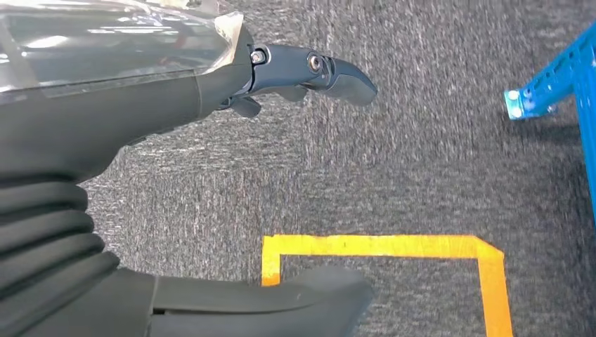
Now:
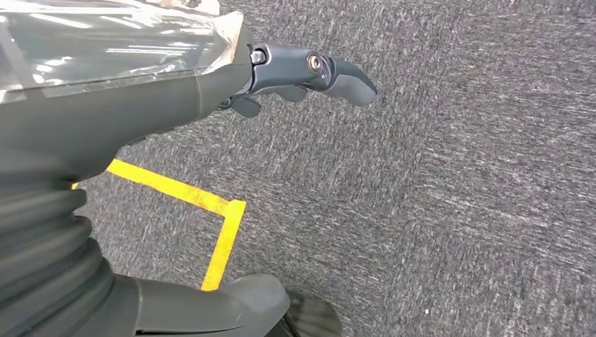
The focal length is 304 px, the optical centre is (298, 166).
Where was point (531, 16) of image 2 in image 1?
out of view
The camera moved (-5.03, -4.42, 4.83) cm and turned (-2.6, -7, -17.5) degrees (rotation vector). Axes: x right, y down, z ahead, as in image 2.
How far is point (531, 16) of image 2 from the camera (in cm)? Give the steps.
In image 1: out of view, so can't triangulate
Estimated depth: about 54.5 cm
